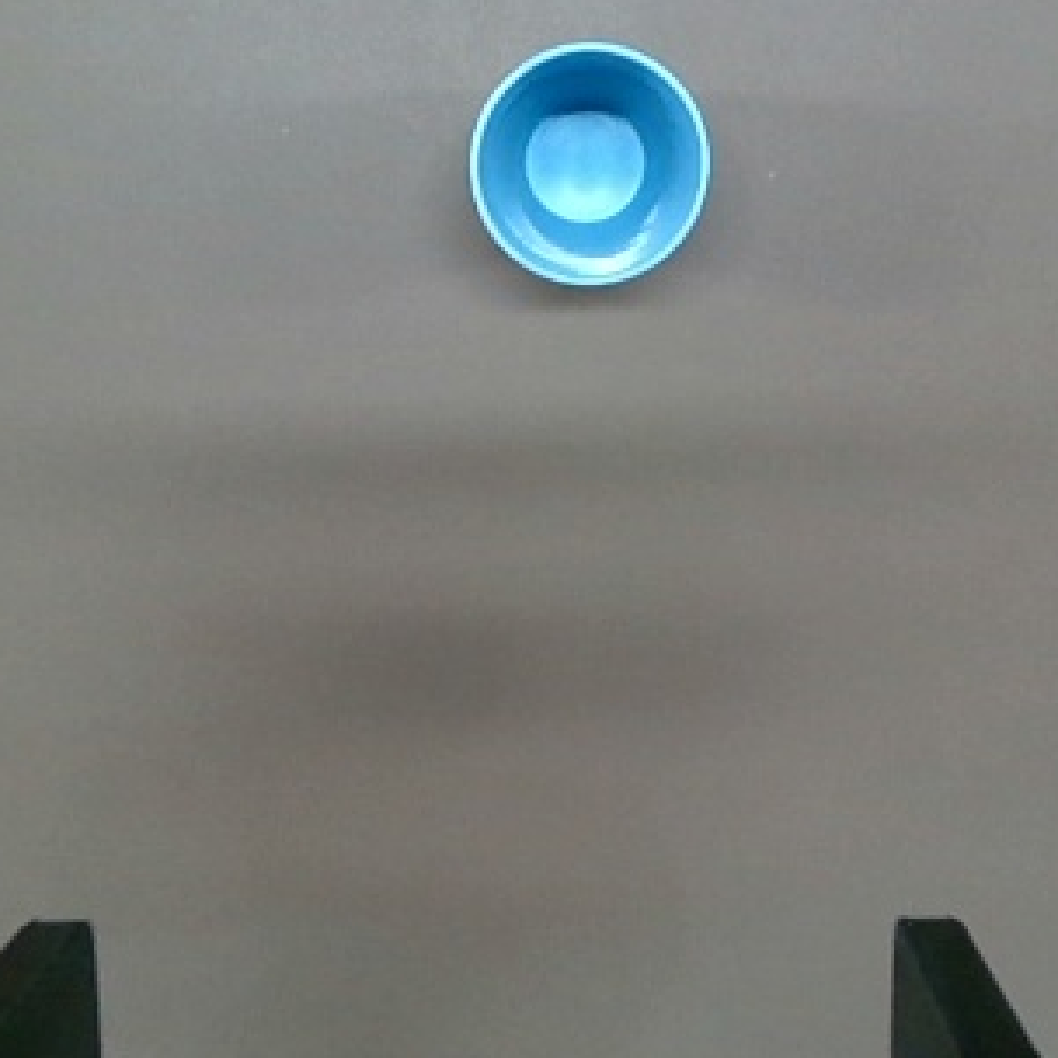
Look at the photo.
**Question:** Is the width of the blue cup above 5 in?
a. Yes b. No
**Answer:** b. No

